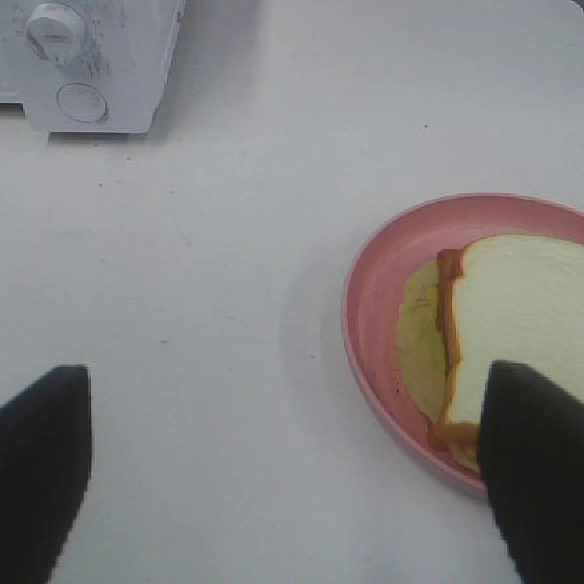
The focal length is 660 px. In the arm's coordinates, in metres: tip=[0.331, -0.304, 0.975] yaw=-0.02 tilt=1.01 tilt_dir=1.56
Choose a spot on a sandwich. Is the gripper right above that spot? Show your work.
Sandwich: at (532, 324)
Where the gripper would land: below the image
Gap right in the image ≈ 0.136 m
Gap up in the image ≈ 0.131 m
Image right, in the arm's axes = (cos(yaw), sin(yaw)) = (cos(-0.02), sin(-0.02)) = (1.000, -0.020)
Image up, in the arm's axes = (-sin(yaw), cos(yaw)) = (0.020, 1.000)
Move = gap right × image right + gap up × image up = 0.136 × (1.000, -0.020) + 0.131 × (0.020, 1.000) = (0.139, 0.128) m
New position = tip + move = (0.331, -0.304) + (0.139, 0.128) = (0.470, -0.176) m
Distance to move = √(0.139² + 0.128²) = 0.189 m
Lined up (within 0.02 m)? 0.189 ≥ 0.02, so no
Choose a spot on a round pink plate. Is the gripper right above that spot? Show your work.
Round pink plate: at (374, 279)
Where the gripper would land: below the image
Gap right in the image ≈ 0.061 m
Gap up in the image ≈ 0.186 m
Image right, in the arm's axes = (cos(yaw), sin(yaw)) = (cos(-0.02), sin(-0.02)) = (1.000, -0.020)
Image up, in the arm's axes = (-sin(yaw), cos(yaw)) = (0.020, 1.000)
Move = gap right × image right + gap up × image up = 0.061 × (1.000, -0.020) + 0.186 × (0.020, 1.000) = (0.065, 0.185) m
New position = tip + move = (0.331, -0.304) + (0.065, 0.185) = (0.396, -0.119) m
Distance to move = √(0.065² + 0.185²) = 0.196 m
Lined up (within 0.02 m)? 0.196 ≥ 0.02, so no
